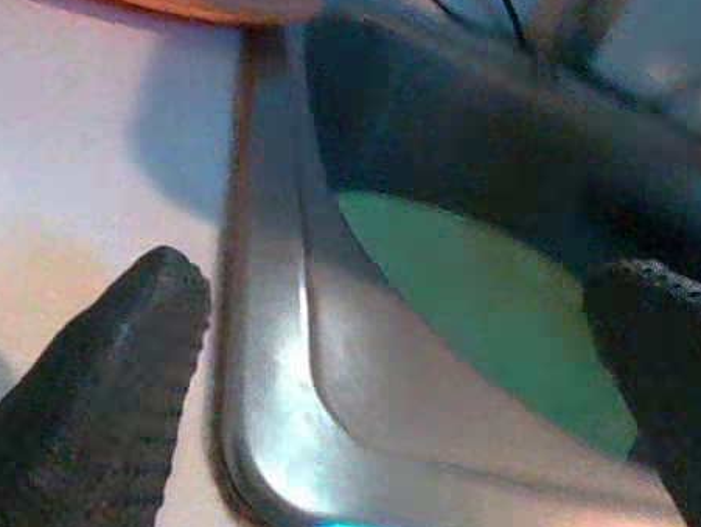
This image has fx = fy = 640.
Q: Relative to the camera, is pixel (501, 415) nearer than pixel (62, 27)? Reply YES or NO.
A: YES
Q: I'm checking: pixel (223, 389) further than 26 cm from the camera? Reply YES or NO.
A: NO
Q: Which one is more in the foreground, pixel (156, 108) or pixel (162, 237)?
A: pixel (162, 237)
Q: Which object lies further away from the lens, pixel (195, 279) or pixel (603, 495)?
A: pixel (603, 495)
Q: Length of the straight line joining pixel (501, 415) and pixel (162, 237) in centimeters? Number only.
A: 10.2
